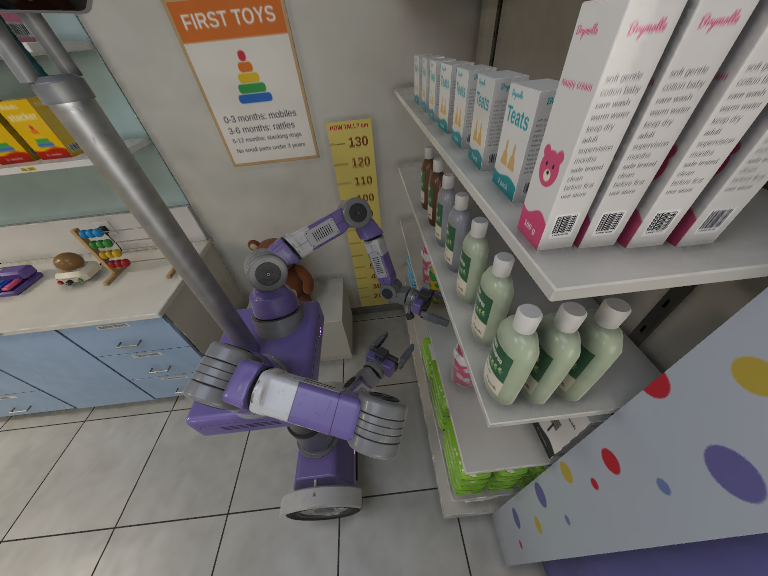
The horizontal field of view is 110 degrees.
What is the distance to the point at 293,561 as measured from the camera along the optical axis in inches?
47.96

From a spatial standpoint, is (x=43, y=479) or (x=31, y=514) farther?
(x=43, y=479)

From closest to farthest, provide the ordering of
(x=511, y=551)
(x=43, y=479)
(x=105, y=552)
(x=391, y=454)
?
(x=391, y=454)
(x=511, y=551)
(x=105, y=552)
(x=43, y=479)

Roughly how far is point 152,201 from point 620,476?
0.964 meters

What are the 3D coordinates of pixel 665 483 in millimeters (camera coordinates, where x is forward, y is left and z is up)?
(412, -427, -296)

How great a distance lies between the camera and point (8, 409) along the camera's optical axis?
167.2 cm

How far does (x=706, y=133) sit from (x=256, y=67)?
148.0cm

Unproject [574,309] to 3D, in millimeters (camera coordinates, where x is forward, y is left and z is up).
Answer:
(380, -266, -30)

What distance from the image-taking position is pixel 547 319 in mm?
424

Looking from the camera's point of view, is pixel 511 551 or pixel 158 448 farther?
pixel 158 448

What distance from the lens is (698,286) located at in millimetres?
458

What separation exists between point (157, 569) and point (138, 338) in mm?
1051

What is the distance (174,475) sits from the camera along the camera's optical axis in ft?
4.937

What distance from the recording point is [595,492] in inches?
22.26

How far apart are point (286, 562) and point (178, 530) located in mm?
581

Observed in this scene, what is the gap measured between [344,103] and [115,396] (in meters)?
2.164

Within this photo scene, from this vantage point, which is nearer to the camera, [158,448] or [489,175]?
[489,175]

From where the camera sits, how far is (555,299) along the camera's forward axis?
0.874ft

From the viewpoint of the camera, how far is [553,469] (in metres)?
0.713

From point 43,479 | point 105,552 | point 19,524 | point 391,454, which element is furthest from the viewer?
point 43,479

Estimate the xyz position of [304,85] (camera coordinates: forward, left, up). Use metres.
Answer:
(1.218, 0.357, 0.908)

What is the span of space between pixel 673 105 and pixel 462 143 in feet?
1.278

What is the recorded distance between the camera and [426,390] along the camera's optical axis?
1644 millimetres
